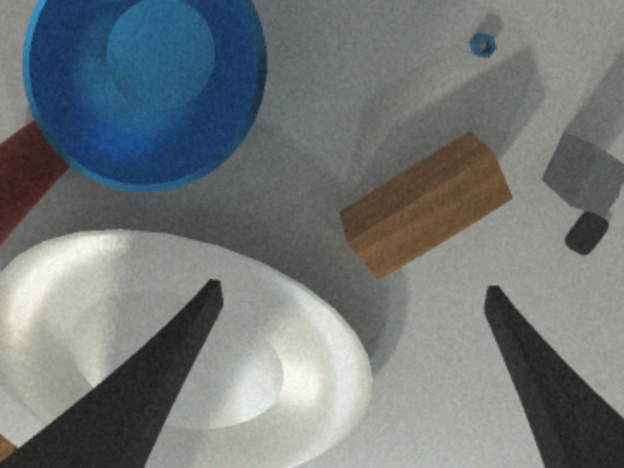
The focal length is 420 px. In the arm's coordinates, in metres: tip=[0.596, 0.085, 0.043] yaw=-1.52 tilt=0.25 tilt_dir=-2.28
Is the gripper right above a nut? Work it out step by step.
Nut: pixel (489, 45)
Spot straight below the gripper: (329, 194)
Offset right in the picture ≈ 0.068 m
Offset up in the picture ≈ 0.068 m
Picture right, in the arm's axes = (cos(yaw), sin(yaw)) = (cos(-1.52), sin(-1.52)) = (0.051, -0.999)
Picture up, in the arm's axes = (-sin(yaw), cos(yaw)) = (0.999, 0.051)
Move = offset right · picture right + offset up · picture up = 0.068 · (0.051, -0.999) + 0.068 · (0.999, 0.051) = (0.071, -0.064) m
New position = tip + move = (0.596, 0.085) + (0.071, -0.064) = (0.667, 0.021) m
Length of the move = √(0.071² + (-0.064)²) = 0.096 m
Lined up (within 0.02 m)? 0.096 ≥ 0.02, so no
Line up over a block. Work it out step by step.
Block: pixel (425, 205)
Spot straight below the gripper: (329, 194)
Offset right in the picture ≈ 0.036 m
Offset up in the picture ≈ 0.005 m, ignoring height (the point only appears below the landing spot because of the viewpoint)
Picture right, in the arm's axes = (cos(yaw), sin(yaw)) = (cos(-1.52), sin(-1.52)) = (0.051, -0.999)
Picture up, in the arm's axes = (-sin(yaw), cos(yaw)) = (0.999, 0.051)
Move = offset right · picture right + offset up · picture up = 0.036 · (0.051, -0.999) + 0.005 · (0.999, 0.051) = (0.007, -0.036) m
New position = tip + move = (0.596, 0.085) + (0.007, -0.036) = (0.603, 0.049) m
Length of the move = √(0.007² + (-0.036)²) = 0.037 m
Lined up already (within 0.02 m)? 0.037 ≥ 0.02, so no
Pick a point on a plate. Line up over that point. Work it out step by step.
Plate: pixel (243, 379)
Spot straight below the gripper: (329, 194)
Offset right in the picture ≈ -0.058 m
Offset up in the picture ≈ -0.122 m
Picture right, in the arm's axes = (cos(yaw), sin(yaw)) = (cos(-1.52), sin(-1.52)) = (0.051, -0.999)
Picture up, in the arm's axes = (-sin(yaw), cos(yaw)) = (0.999, 0.051)
Move = offset right · picture right + offset up · picture up = -0.058 · (0.051, -0.999) + (-0.122) · (0.999, 0.051) = (-0.125, 0.052) m
New position = tip + move = (0.596, 0.085) + (-0.125, 0.052) = (0.471, 0.137) m
Length of the move = √((-0.125)² + 0.052²) = 0.135 m
Lined up already (within 0.02 m)? 0.135 ≥ 0.02, so no
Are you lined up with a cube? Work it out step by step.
Cube: pixel (585, 174)
Spot straight below the gripper: (329, 194)
Offset right in the picture ≈ 0.114 m
Offset up in the picture ≈ 0.017 m
Picture right, in the arm's axes = (cos(yaw), sin(yaw)) = (cos(-1.52), sin(-1.52)) = (0.051, -0.999)
Picture up, in the arm's axes = (-sin(yaw), cos(yaw)) = (0.999, 0.051)
Move = offset right · picture right + offset up · picture up = 0.114 · (0.051, -0.999) + 0.017 · (0.999, 0.051) = (0.023, -0.113) m
New position = tip + move = (0.596, 0.085) + (0.023, -0.113) = (0.619, -0.028) m
Length of the move = √(0.023² + (-0.113)²) = 0.115 m
Lined up (within 0.02 m)? 0.115 ≥ 0.02, so no
